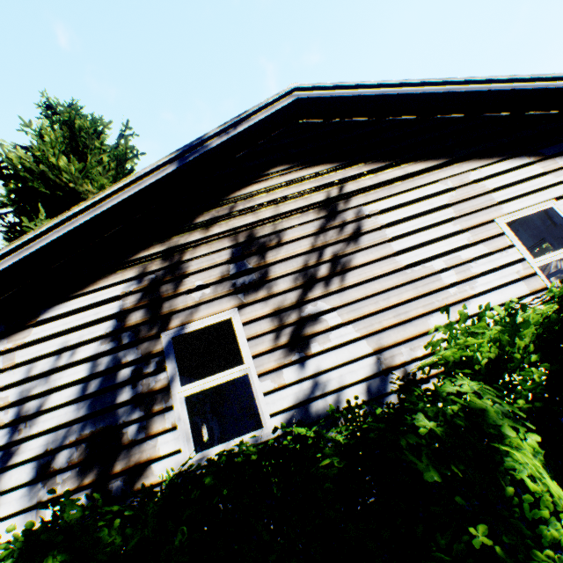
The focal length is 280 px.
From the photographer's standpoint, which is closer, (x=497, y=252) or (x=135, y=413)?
(x=135, y=413)

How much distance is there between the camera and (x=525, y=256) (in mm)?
3910

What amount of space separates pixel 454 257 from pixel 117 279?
4.80m

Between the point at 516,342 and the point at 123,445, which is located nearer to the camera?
the point at 516,342

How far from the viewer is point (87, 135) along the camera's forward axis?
43.4ft

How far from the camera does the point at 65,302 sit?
3936mm

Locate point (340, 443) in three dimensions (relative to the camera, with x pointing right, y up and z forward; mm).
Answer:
(323, -882, 1530)

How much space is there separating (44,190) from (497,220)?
15057mm

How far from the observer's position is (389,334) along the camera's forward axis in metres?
3.57

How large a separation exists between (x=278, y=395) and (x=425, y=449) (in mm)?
2274

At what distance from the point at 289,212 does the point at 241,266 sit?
3.80 ft

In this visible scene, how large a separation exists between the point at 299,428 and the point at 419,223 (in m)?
3.36

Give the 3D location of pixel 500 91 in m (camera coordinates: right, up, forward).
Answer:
(3.56, 3.07, 4.56)

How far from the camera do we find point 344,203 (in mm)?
4406

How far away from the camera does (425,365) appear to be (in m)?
2.38

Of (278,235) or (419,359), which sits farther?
(278,235)

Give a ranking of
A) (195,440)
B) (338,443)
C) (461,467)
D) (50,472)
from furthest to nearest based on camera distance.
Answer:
1. (195,440)
2. (50,472)
3. (338,443)
4. (461,467)

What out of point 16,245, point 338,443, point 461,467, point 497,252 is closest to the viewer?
point 461,467

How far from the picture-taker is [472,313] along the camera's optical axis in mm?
3639

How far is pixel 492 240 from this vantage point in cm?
404

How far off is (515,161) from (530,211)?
3.30ft

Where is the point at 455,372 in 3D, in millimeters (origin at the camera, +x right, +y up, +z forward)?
(1265, -663, 2049)

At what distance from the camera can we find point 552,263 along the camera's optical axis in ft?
187
